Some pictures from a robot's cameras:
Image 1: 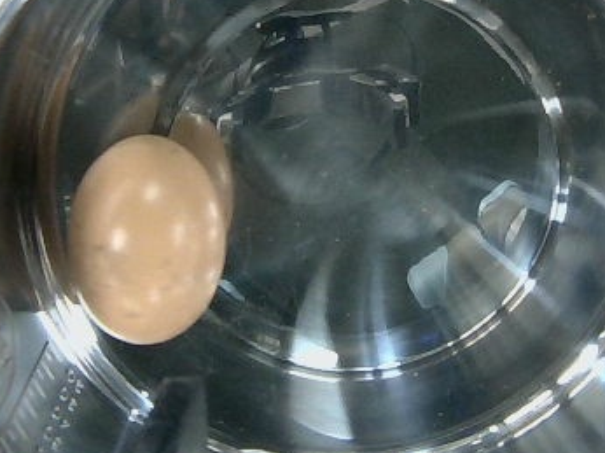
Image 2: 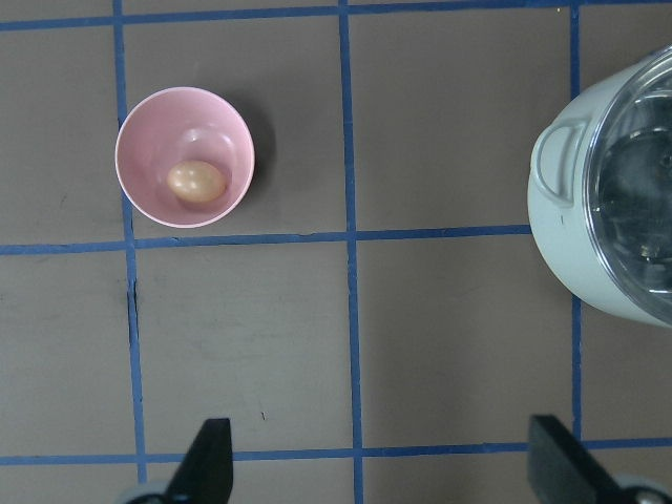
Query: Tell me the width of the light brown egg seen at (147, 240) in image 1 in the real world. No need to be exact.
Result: approximately 0.05 meters
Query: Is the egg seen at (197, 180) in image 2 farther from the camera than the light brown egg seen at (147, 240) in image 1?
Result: yes
